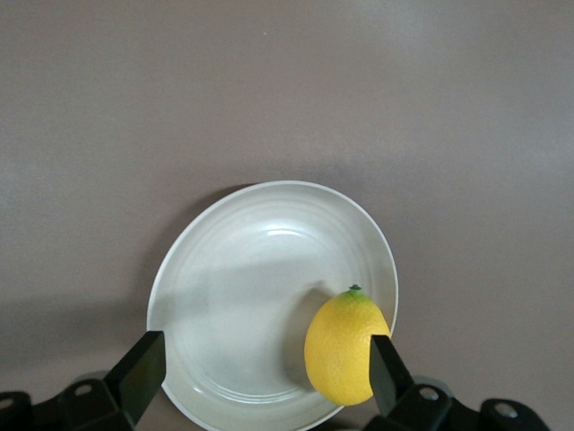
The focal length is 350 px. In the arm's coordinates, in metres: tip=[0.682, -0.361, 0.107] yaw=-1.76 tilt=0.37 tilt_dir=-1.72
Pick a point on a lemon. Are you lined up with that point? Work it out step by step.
Lemon: pixel (343, 325)
Where the gripper would land: (226, 294)
Offset right in the picture ≈ 0.073 m
Offset up in the picture ≈ -0.020 m
Picture right, in the arm's axes = (cos(yaw), sin(yaw)) = (cos(-1.76), sin(-1.76)) = (-0.188, -0.982)
Picture up, in the arm's axes = (-sin(yaw), cos(yaw)) = (0.982, -0.188)
Move = offset right · picture right + offset up · picture up = 0.073 · (-0.188, -0.982) + (-0.020) · (0.982, -0.188) = (-0.033, -0.068) m
Goal = tip + move = (0.682, -0.361) + (-0.033, -0.068) = (0.649, -0.429) m
Distance to move = √((-0.033)² + (-0.068)²) = 0.076 m
Lined up (within 0.02 m)? 0.076 ≥ 0.02, so no
